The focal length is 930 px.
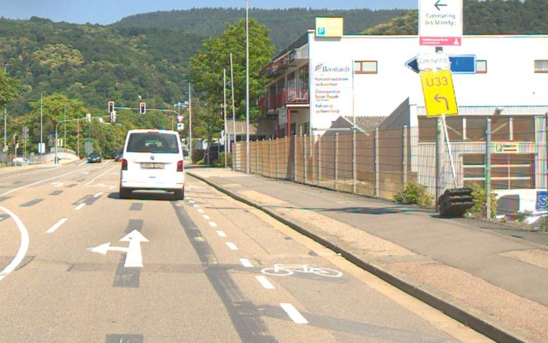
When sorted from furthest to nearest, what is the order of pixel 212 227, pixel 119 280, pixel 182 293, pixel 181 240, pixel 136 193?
pixel 136 193
pixel 212 227
pixel 181 240
pixel 119 280
pixel 182 293

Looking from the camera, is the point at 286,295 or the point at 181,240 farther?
the point at 181,240

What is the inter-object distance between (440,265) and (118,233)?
7.07 m

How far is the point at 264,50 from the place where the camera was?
7369cm

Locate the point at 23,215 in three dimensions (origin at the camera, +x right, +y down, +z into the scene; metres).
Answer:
(-5.92, 1.01, 21.56)

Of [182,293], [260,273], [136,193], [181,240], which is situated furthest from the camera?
[136,193]

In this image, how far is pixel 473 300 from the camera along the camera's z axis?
9.58 meters

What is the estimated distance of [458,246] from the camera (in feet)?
45.4

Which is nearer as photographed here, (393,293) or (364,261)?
(393,293)

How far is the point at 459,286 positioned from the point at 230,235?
7.65 m

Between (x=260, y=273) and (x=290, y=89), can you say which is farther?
(x=290, y=89)

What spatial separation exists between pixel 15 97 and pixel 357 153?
50.4 meters

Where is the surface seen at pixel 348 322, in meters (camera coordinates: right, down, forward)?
(0.68, 1.33, 8.75)

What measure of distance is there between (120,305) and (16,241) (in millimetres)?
6791

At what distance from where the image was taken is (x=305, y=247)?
607 inches

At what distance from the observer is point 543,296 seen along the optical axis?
9733mm

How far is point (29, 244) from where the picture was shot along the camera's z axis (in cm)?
1501

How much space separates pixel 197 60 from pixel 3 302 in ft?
213

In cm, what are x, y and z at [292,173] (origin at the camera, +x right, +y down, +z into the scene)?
(69, 7, 3656)

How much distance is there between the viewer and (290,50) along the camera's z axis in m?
72.2

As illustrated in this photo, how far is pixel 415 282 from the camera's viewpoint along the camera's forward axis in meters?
11.0

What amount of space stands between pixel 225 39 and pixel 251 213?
51.9 metres

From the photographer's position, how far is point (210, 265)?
13103mm
